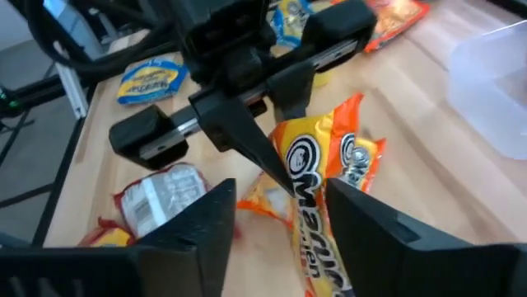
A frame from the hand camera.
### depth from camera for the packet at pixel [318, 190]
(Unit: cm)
13.4 cm

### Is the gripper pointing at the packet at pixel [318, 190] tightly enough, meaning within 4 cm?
yes

